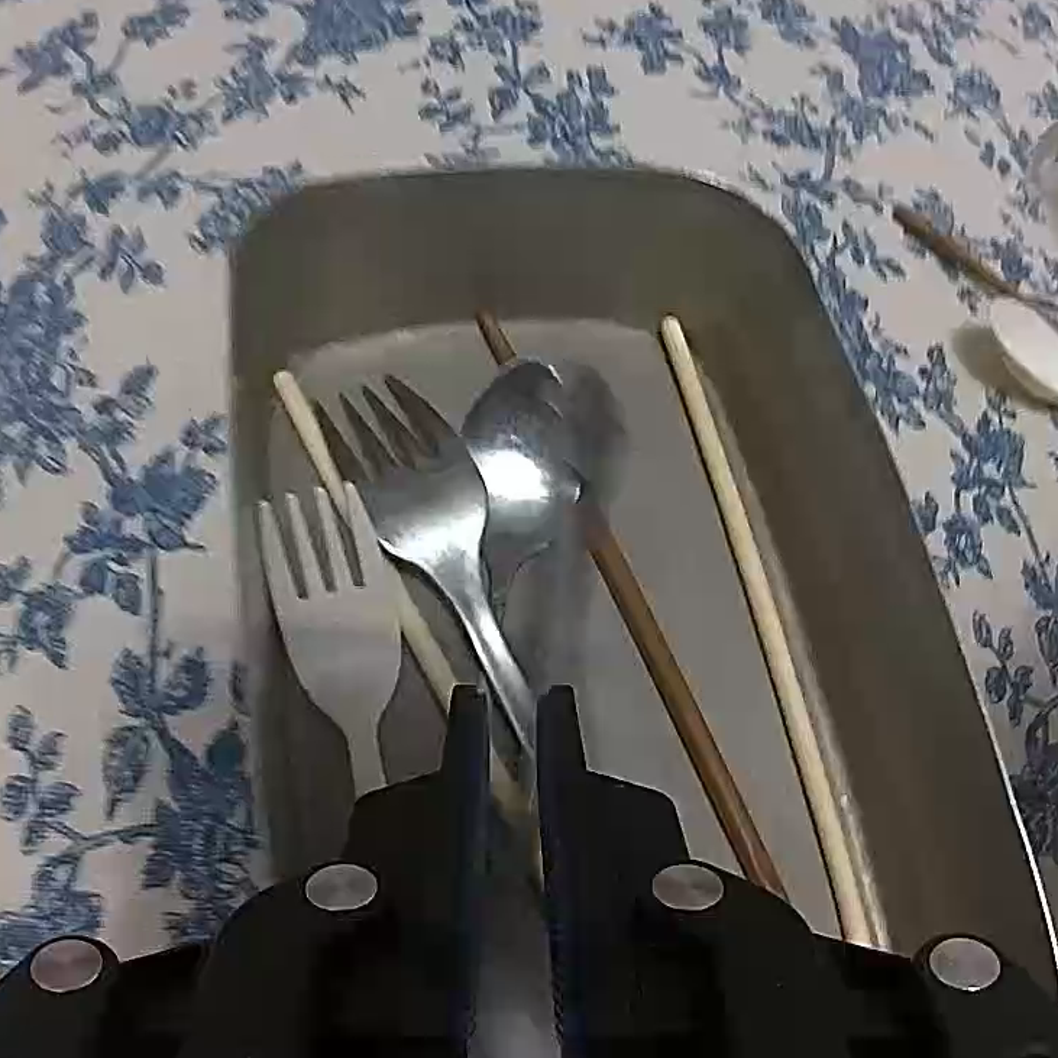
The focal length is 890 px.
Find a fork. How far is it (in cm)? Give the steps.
Location: (336, 621)
Edge pixels: (289, 654), (397, 621)
Apparent size = √((397 - 289)² + (654 - 621)²) = 113 px
Real size ≈ 2.3 cm
Depth = focal length · real size / apparent size = 890 · 2.3 / 113 = 18.1 cm
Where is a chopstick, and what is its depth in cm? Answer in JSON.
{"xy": [601, 536], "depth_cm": 20.5}
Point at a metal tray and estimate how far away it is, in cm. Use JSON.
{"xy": [368, 275], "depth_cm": 20.3}
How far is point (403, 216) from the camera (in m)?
0.19
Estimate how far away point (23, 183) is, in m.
0.24
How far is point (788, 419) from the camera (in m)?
0.20
